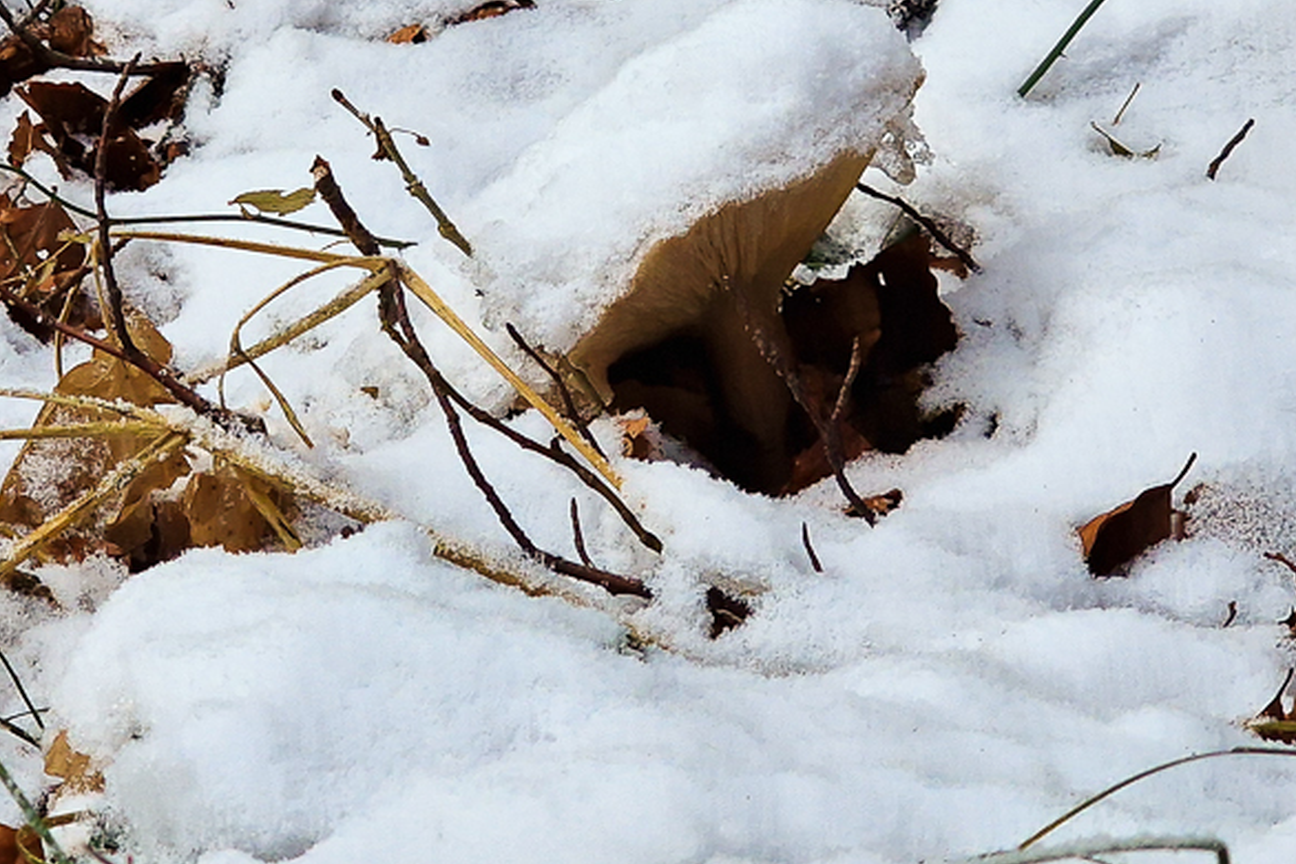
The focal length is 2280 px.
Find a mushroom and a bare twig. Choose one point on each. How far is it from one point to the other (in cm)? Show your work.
Mushroom: at (699, 193), depth: about 65.6 cm
Bare twig: at (456, 401), depth: about 68.0 cm
Gap across the image: about 9.3 cm
Depth gap = 68.0 - 65.6 = 2.4 cm
Distance = sqrt(gap across the image^2 + depth gap^2) = sqrt(9.3^2 + 2.4^2) = 9.6 cm
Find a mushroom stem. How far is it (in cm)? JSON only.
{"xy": [750, 372], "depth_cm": 71.7}
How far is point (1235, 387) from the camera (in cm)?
69.2
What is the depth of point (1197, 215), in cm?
75.5
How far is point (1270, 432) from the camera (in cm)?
68.2
